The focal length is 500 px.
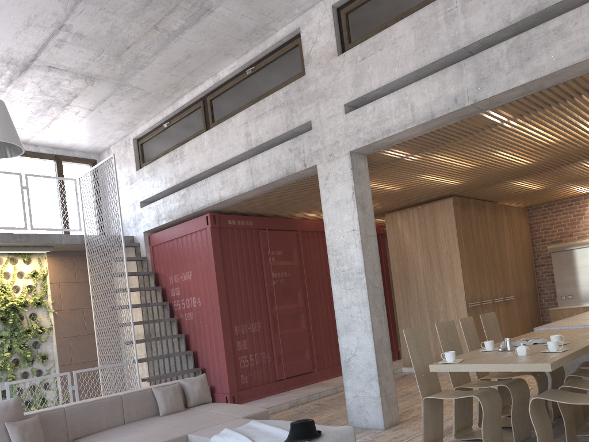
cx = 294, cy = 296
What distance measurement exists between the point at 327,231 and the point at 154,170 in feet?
13.7

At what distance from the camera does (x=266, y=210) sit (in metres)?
8.67

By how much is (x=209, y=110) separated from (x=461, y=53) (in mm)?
4102

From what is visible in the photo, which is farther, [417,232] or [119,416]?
[417,232]

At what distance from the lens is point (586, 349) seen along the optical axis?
4402mm

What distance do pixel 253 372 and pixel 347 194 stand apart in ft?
12.1

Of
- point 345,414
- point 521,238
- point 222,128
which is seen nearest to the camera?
point 345,414

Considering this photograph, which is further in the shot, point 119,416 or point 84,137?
point 84,137

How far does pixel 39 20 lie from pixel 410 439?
6.24m

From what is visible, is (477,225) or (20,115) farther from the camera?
(477,225)

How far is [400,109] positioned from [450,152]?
4.47 feet

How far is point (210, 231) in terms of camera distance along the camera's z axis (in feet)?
26.3

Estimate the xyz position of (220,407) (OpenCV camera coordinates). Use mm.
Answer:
(-854, 1271, 5825)

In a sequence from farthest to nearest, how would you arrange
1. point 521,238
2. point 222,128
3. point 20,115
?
point 521,238
point 20,115
point 222,128

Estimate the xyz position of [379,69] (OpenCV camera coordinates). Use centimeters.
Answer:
(93, -249, 554)

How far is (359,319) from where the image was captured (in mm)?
5948

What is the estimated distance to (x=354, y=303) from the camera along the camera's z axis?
598cm

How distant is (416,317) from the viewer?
9857 millimetres

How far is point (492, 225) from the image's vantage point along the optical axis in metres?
10.4

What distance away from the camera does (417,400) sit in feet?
23.6

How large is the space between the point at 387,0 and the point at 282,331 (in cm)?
528

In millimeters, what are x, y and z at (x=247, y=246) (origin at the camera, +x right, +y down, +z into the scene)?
(-805, -855, 8561)

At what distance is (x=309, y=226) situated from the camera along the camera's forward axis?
31.9 ft
